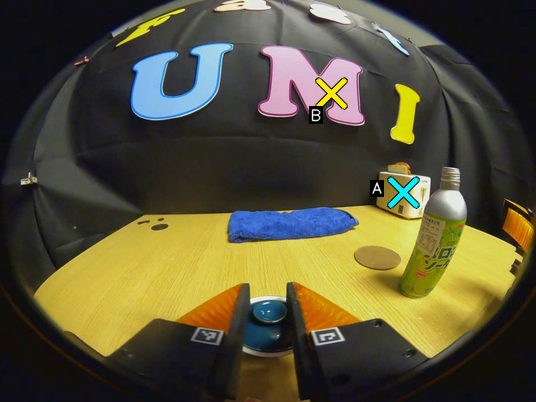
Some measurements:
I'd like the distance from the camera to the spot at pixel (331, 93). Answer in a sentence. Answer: The spot at pixel (331, 93) sits about 42.3 cm away.
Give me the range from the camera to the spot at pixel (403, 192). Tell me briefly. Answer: Approximately 45.6 cm.
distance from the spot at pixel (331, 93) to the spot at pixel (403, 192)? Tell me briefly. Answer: Straight line: 42.1 cm.
